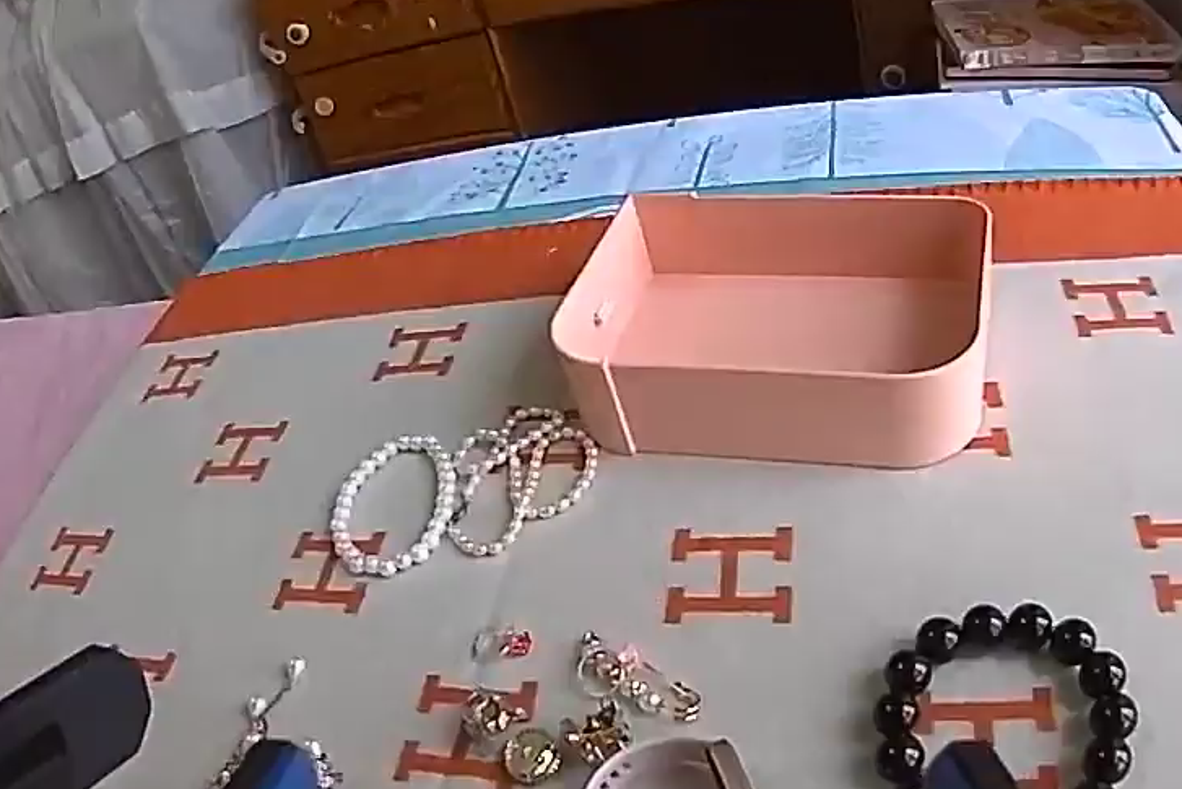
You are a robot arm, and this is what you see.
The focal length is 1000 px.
### From this photo, how wide is the pink tray? (Unit: centimetres) Roughly is fine.
19 cm

### How far does the camera sit from the pink-strapped watch? (Unit: centimetres) Roughly is fine.
31 cm

### Tell me the distance between the camera and the pink tray. (Unit: centimetres) Roughly is fine.
46 cm

